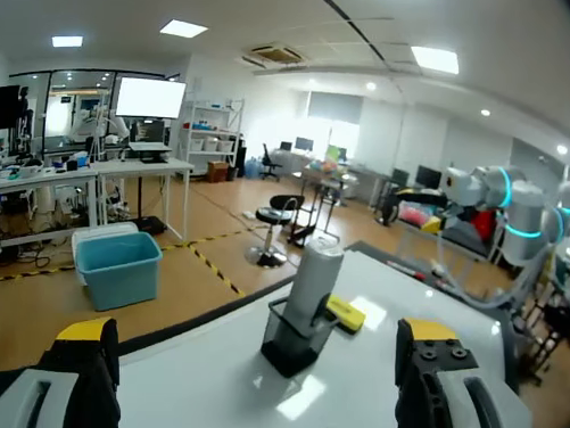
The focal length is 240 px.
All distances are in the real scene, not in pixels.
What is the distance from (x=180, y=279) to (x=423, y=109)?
483.2cm

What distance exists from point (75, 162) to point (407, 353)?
192.2cm

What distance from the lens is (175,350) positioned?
291 millimetres

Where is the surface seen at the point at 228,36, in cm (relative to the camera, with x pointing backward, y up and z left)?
(-290.8, 274.4, 79.3)

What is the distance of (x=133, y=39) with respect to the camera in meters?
2.666

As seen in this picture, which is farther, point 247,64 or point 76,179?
point 247,64

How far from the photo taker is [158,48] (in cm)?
325.0

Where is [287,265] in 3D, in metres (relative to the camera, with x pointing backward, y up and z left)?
(-2.142, -0.466, -0.024)

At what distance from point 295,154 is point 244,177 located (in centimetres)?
129.9

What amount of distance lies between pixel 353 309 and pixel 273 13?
3.033 m

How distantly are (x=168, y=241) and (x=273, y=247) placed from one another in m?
1.017

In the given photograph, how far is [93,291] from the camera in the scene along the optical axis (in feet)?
3.230

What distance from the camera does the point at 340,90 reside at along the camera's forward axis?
15.786ft

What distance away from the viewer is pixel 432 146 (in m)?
3.827

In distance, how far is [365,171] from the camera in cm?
461.8

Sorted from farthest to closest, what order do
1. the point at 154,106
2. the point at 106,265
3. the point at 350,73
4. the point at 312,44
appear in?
the point at 350,73
the point at 312,44
the point at 154,106
the point at 106,265

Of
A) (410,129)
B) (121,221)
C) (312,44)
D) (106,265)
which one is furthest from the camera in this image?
(410,129)

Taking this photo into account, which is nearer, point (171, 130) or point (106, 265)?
point (106, 265)

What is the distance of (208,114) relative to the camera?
4421mm

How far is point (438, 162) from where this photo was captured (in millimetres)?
3796

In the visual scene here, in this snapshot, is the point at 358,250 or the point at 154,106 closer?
the point at 358,250

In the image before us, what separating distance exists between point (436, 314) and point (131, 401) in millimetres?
658

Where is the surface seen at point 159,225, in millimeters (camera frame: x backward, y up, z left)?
(-2158, -116, 1234)
